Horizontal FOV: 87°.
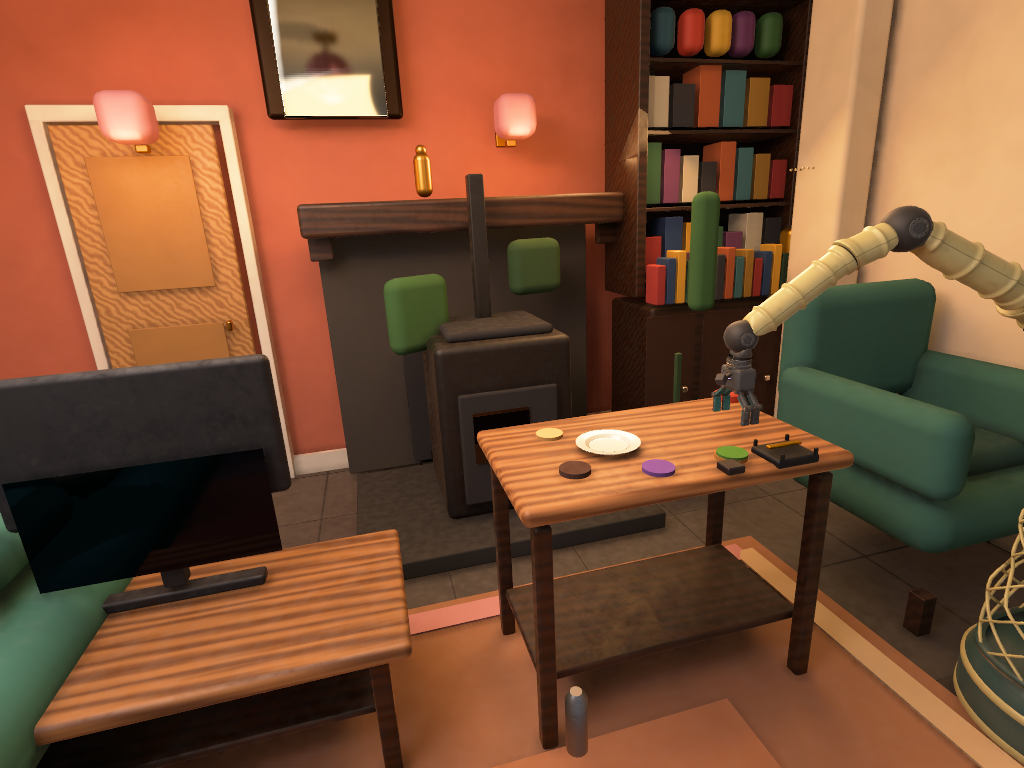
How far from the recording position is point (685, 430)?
5.791 ft

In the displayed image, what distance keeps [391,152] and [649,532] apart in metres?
2.59

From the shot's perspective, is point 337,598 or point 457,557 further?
point 457,557

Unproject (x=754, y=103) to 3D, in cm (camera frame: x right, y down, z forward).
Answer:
(138.3, -160.0, 307.0)

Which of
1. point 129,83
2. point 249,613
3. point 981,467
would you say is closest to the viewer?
point 249,613

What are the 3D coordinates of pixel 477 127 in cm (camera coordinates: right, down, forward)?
(-21.1, -156.8, 329.0)

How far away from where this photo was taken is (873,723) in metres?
1.61

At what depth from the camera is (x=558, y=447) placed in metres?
1.68

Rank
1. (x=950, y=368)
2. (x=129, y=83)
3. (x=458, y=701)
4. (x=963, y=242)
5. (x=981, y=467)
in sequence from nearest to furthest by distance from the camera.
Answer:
(x=963, y=242) → (x=458, y=701) → (x=981, y=467) → (x=950, y=368) → (x=129, y=83)

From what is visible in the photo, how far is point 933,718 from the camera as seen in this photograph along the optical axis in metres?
1.60

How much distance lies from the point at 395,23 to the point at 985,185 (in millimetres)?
3022

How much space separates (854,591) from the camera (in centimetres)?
219.2

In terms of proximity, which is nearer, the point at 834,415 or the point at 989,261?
the point at 989,261

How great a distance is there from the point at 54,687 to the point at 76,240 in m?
2.47

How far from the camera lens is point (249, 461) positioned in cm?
151.8

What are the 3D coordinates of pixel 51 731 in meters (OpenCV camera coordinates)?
(-1.026, 0.774, 1.199)

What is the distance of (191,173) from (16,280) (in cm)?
112.1

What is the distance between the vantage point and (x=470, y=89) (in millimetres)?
3224

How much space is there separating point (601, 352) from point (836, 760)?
273.6 cm

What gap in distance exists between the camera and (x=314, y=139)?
3.08m

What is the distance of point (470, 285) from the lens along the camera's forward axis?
3253 millimetres

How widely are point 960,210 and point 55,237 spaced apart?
176.45 inches

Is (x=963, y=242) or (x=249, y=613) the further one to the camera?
(x=249, y=613)
